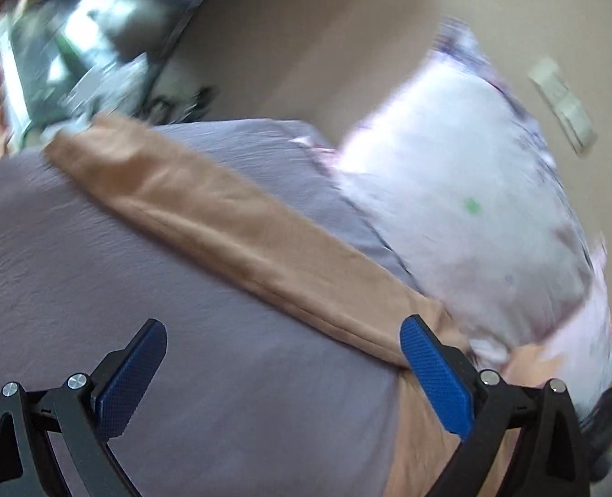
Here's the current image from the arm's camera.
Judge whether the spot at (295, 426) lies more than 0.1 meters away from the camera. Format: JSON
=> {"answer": true}
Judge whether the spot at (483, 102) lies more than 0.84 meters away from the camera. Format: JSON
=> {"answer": false}
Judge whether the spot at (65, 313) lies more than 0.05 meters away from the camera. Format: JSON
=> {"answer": true}
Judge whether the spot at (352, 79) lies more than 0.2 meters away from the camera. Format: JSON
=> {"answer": true}
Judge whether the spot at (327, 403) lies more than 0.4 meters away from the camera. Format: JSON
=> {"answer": false}
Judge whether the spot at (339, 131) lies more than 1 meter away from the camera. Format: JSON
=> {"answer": false}
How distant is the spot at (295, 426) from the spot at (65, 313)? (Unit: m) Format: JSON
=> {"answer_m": 0.146}
